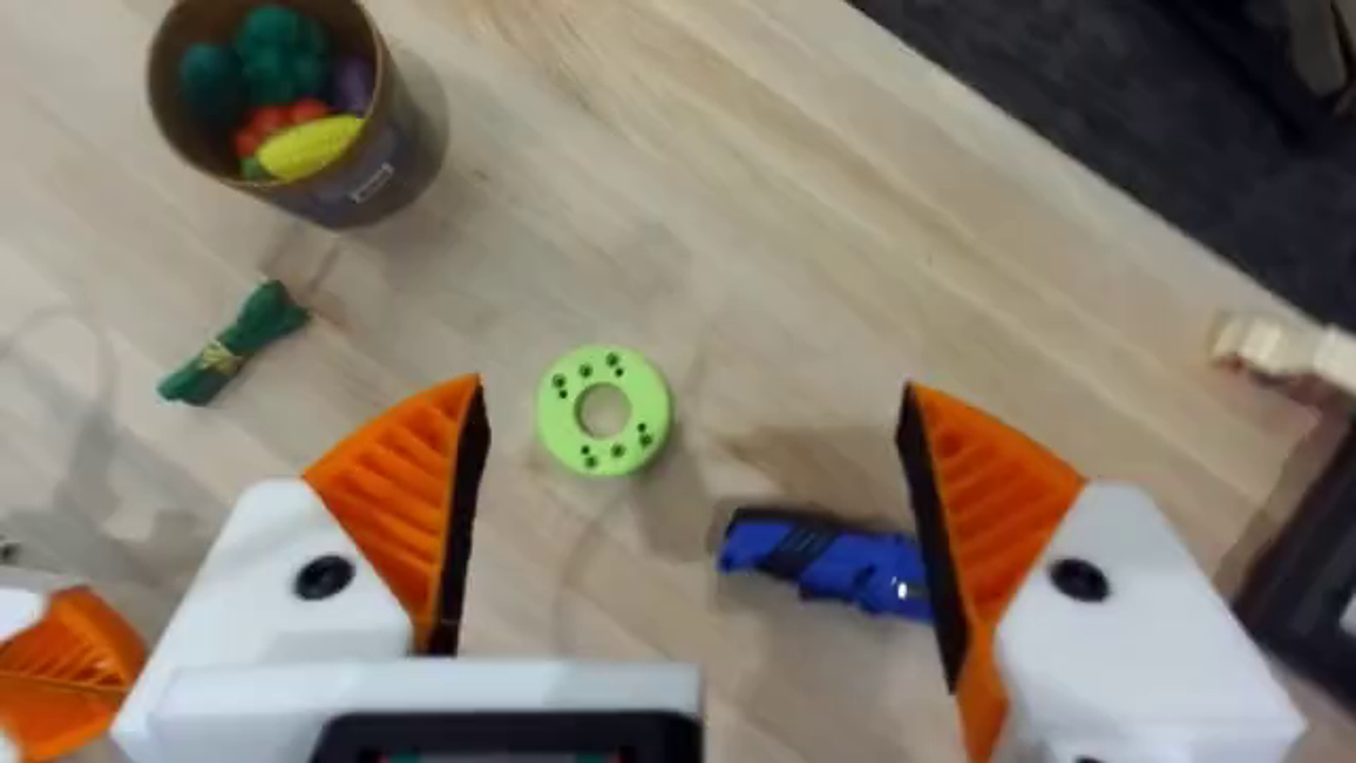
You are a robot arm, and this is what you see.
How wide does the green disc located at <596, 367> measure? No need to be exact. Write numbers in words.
Nine centimetres.
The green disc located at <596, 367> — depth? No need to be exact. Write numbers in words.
Fifty-one centimetres.
